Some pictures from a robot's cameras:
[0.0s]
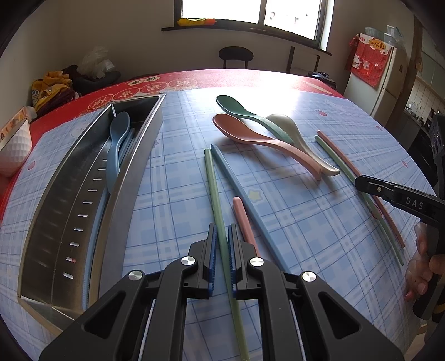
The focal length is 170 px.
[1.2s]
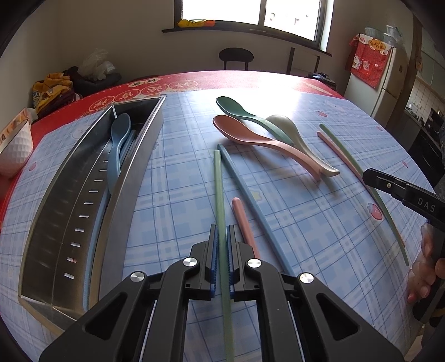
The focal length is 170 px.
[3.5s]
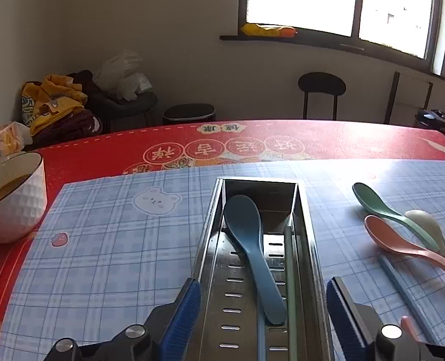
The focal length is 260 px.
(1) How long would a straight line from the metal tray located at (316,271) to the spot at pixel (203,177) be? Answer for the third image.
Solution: Roughly 229 millimetres.
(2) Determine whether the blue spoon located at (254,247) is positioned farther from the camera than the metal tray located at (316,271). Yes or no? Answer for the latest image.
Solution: yes
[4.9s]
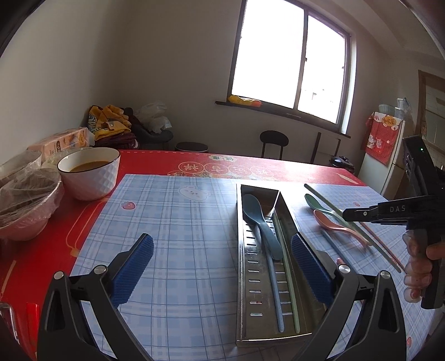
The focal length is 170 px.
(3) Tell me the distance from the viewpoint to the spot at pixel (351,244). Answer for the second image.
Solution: Maybe 123 millimetres.
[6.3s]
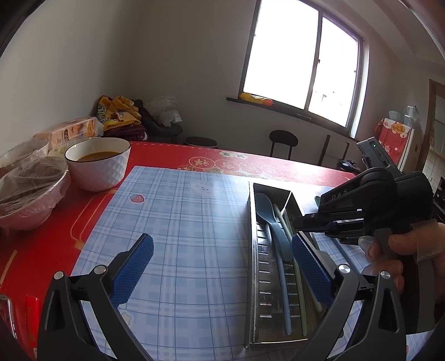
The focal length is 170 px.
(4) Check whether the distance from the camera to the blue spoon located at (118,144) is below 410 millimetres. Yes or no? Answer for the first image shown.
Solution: yes
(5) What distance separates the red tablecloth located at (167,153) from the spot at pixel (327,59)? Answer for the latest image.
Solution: They're about 1835 millimetres apart.
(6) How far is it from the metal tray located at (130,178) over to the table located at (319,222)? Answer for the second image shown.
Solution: Just about 172 millimetres.
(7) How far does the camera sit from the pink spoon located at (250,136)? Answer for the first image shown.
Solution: Maybe 200 millimetres.
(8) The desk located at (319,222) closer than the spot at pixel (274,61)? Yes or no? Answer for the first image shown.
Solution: yes
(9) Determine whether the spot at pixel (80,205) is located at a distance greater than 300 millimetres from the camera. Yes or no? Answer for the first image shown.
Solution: no
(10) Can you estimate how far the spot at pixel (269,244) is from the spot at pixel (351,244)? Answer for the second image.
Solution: Close to 89 millimetres.
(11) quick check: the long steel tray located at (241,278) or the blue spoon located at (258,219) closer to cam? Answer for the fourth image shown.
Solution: The closer one is the long steel tray.
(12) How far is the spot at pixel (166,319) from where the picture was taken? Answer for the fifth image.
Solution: Looks like 122 millimetres.
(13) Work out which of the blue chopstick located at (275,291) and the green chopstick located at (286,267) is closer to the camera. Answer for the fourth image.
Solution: The blue chopstick, I think.
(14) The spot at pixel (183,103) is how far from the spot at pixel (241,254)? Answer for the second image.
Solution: They're about 286 millimetres apart.
